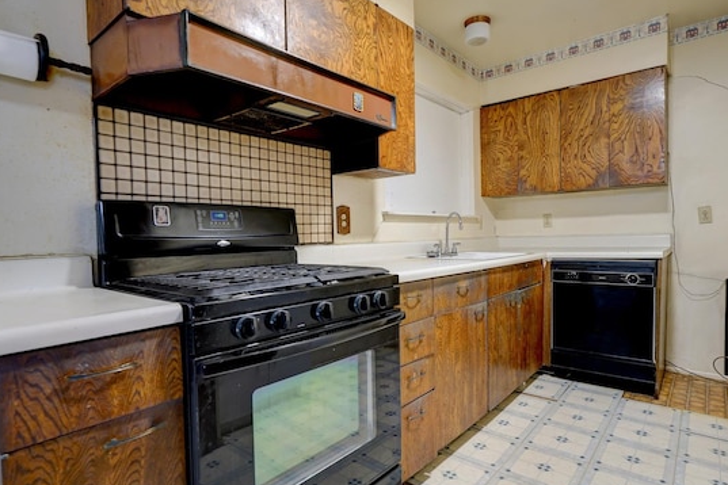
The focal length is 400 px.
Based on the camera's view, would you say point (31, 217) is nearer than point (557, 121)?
Yes

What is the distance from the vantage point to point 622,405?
237 cm

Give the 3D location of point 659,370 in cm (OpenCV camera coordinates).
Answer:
(194, 84, 260)

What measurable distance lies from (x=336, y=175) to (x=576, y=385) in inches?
84.4

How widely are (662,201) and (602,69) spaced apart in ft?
3.53

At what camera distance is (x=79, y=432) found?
0.77 meters

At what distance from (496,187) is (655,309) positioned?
1.48 metres

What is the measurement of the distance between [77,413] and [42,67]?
996 millimetres

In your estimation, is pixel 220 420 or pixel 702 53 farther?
pixel 702 53

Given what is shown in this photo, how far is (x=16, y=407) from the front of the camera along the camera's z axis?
0.70 metres

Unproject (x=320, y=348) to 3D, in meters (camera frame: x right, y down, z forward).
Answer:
(-0.12, 0.31, 1.15)

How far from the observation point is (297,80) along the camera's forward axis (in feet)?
4.44

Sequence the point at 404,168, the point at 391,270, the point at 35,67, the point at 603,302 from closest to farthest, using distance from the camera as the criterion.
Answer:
the point at 35,67 → the point at 391,270 → the point at 404,168 → the point at 603,302

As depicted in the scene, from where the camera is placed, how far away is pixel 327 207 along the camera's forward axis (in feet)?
6.79

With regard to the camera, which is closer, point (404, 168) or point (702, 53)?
point (404, 168)

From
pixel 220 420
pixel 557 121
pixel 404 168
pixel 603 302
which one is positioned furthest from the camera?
pixel 557 121

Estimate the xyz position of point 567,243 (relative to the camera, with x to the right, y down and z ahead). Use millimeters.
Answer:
(1743, 9, 3424)

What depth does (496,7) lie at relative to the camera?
2.57 meters

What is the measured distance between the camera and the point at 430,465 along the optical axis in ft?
5.98

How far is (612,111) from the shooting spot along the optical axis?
9.59ft

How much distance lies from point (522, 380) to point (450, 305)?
43.7 inches

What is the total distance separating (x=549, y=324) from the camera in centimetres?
285

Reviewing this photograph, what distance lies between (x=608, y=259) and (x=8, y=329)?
289 centimetres
